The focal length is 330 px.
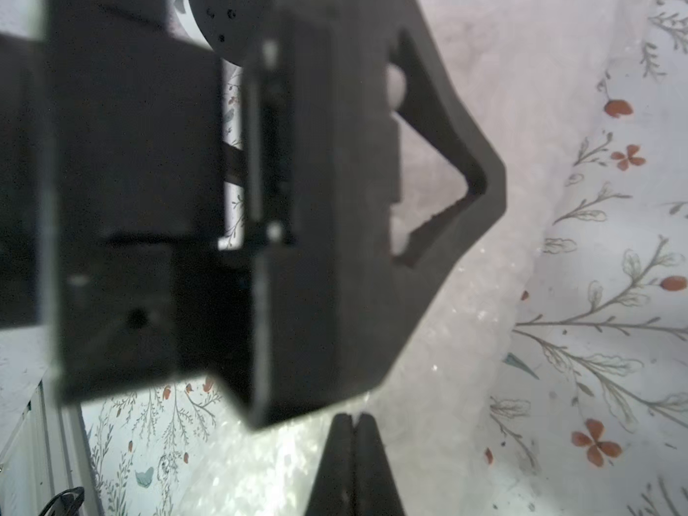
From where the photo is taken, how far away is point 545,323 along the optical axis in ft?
0.482

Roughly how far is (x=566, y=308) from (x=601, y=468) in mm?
57

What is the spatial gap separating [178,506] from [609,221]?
0.317 meters

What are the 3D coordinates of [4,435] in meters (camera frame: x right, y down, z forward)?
(-0.472, 0.229, 0.480)

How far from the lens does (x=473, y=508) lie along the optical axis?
0.466ft

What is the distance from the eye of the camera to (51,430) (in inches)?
16.17

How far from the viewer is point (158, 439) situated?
284 millimetres

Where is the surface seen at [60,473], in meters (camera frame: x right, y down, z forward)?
(-0.299, 0.213, 0.364)

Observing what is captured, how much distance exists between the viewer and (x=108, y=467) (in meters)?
0.316

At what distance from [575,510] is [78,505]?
39.5 cm

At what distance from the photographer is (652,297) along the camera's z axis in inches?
5.03

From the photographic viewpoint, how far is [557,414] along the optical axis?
135mm

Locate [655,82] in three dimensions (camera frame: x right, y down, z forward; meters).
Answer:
(0.148, -0.078, 0.149)

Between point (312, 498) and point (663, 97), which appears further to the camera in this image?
point (663, 97)

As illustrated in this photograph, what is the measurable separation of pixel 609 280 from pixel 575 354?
33 millimetres

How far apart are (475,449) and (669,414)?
71mm

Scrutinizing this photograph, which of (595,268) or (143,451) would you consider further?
(143,451)

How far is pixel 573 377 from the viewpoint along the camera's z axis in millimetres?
135

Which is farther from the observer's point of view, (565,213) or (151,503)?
(151,503)

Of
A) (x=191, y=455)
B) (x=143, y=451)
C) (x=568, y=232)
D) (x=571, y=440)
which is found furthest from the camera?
(x=143, y=451)

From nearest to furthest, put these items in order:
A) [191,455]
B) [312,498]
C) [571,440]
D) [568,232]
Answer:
[312,498]
[571,440]
[568,232]
[191,455]

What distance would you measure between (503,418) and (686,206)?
0.112 meters

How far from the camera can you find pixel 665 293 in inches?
4.95
